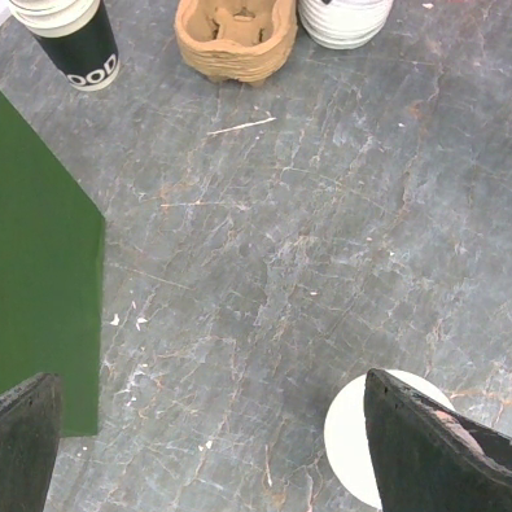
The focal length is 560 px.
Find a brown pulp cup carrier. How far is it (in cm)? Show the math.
Position in the image: (237, 33)
Opposite edges: (178, 42), (293, 42)
Apparent size = 293 − 178 = 115 px
Physical size ≈ 10.5 cm
Depth = focal length × physical size ÷ apparent size = 560 × 10.5 ÷ 115 = 51.1 cm
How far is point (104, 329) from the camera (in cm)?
52.4
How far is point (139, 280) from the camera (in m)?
0.532
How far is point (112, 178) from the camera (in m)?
0.565
